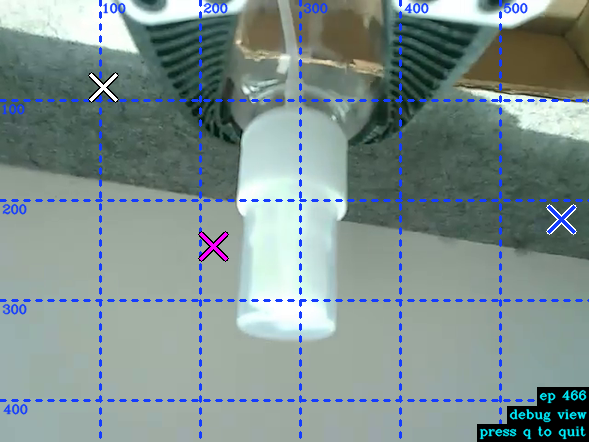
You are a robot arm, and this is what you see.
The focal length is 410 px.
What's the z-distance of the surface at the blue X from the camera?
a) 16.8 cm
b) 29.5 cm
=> b)
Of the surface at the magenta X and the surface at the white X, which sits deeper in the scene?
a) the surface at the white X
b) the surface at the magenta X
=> b)
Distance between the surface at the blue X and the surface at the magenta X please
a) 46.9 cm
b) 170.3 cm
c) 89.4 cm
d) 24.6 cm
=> d)
